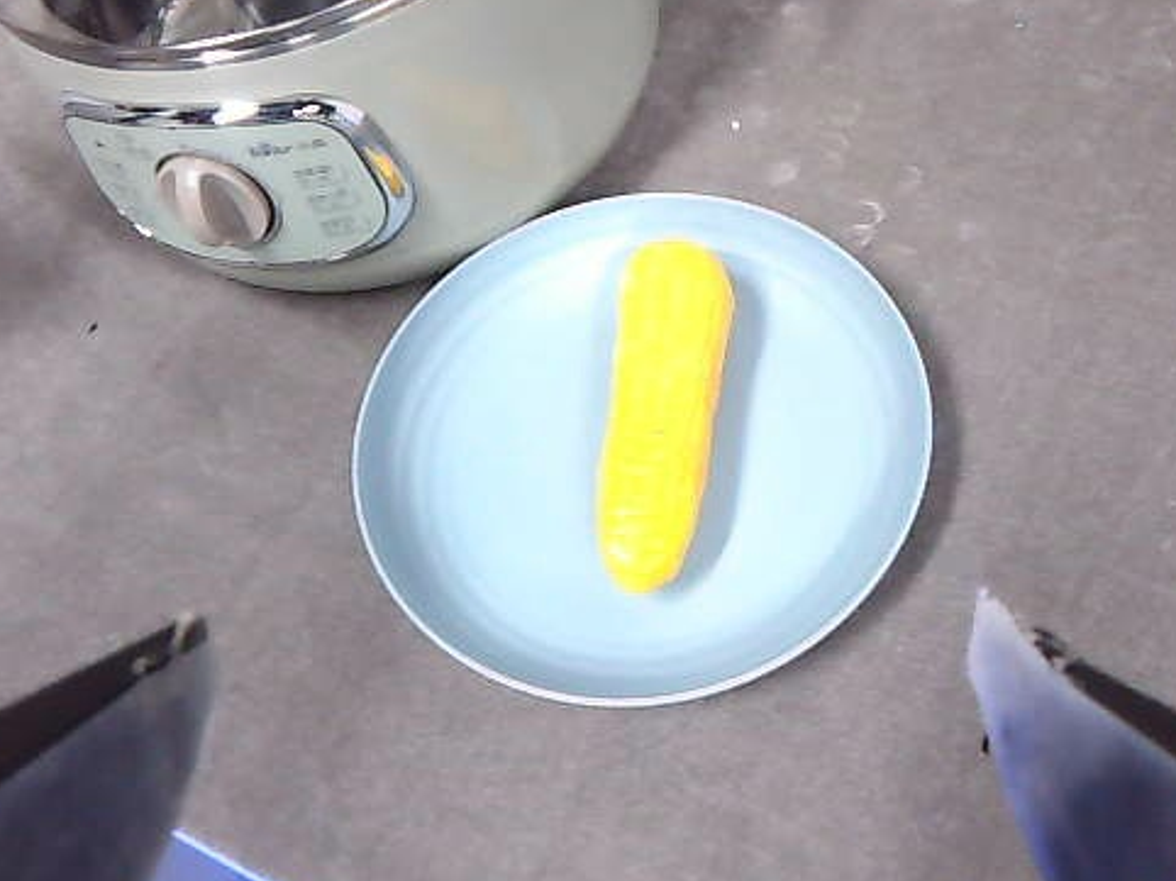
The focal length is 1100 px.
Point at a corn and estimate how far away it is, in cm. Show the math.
Position in the image: (664, 413)
Endpoints: (607, 410), (714, 424)
Apparent size = sqrt((714 - 607)^2 + (424 - 410)^2) = 108 px
Physical size ≈ 3.6 cm
Depth = focal length * physical size / apparent size = 1100 * 3.6 / 108 = 36.7 cm
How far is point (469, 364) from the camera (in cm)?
42.3
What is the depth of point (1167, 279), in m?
0.397
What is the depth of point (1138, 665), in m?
0.334
